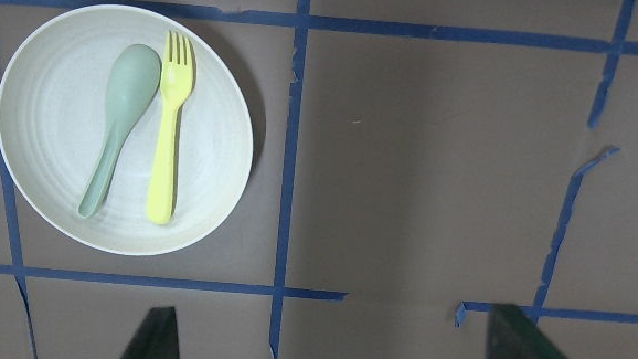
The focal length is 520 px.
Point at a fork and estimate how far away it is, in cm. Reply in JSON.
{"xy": [166, 127], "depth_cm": 40.9}
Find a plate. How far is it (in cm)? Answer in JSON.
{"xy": [53, 193], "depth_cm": 42.5}
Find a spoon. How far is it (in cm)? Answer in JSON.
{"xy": [114, 127], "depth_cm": 40.9}
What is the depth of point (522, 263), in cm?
45.6
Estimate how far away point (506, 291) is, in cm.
46.6
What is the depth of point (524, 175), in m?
0.427
